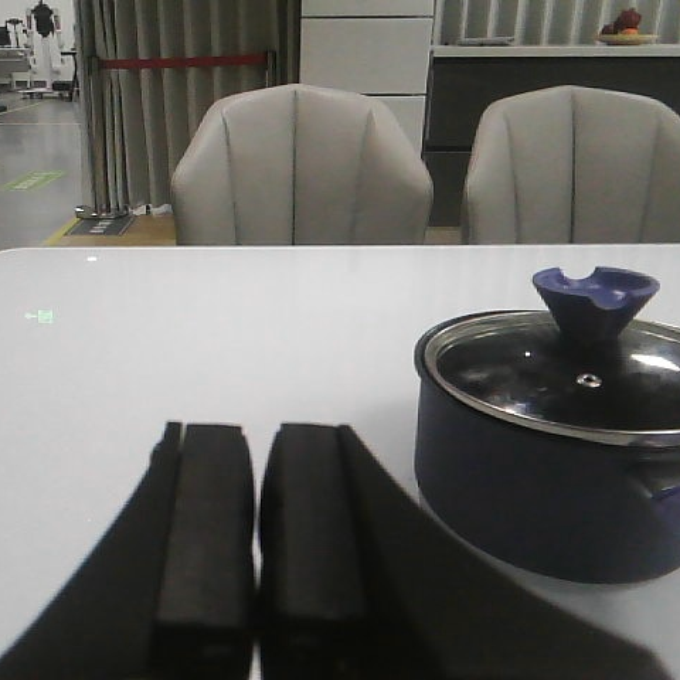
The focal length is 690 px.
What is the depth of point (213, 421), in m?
0.505
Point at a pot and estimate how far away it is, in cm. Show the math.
Location: (568, 428)
Opposite edges: (566, 276), (566, 578)
Size in pixels = 578 - 276 = 302 px
True size: about 15.4 cm
Depth = focal length * true size / size in pixels = 690 * 15.4 / 302 = 35.2 cm
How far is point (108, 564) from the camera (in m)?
0.080
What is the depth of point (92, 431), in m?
0.492
